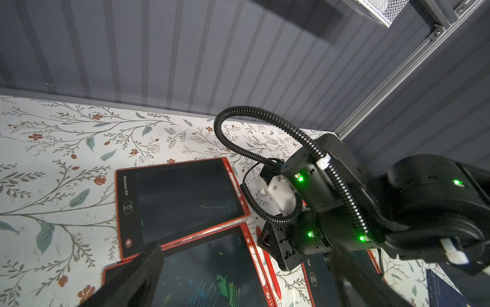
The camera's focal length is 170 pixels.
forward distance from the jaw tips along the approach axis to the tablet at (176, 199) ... 18.2cm
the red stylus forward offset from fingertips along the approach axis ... 12.9cm
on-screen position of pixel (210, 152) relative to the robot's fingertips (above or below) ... above
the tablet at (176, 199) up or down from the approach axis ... down
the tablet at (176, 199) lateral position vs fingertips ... 12.5cm left
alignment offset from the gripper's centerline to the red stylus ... 4.4cm right, 22.0cm down
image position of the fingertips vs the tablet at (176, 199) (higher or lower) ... lower
